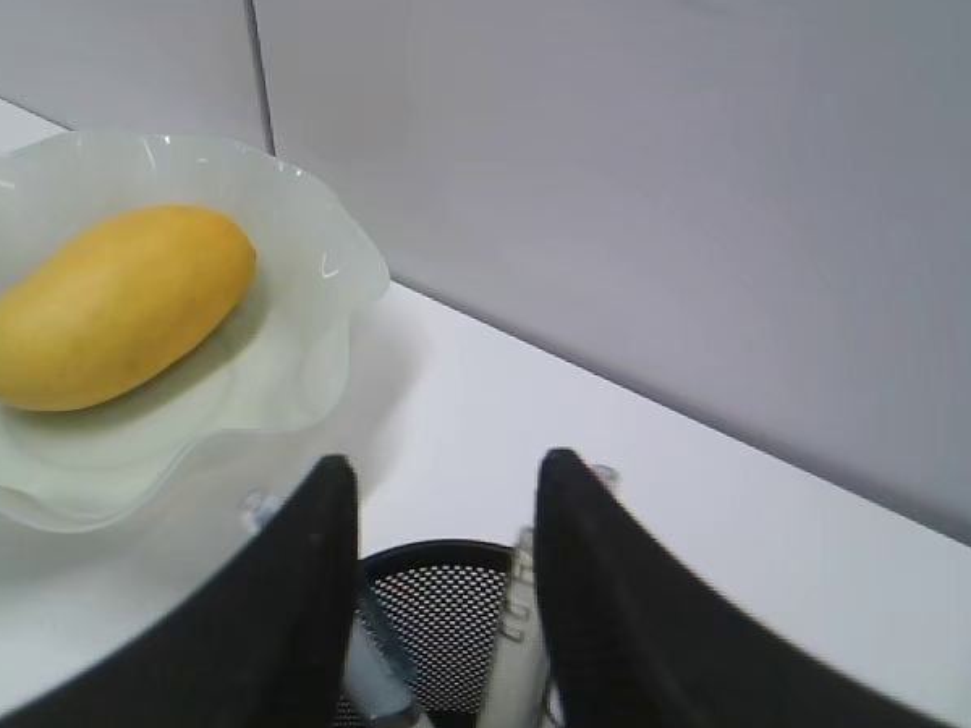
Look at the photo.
end-effector offset to the white pen located at x=507, y=722: 0.01 m to the right, 0.05 m down and 0.01 m forward.
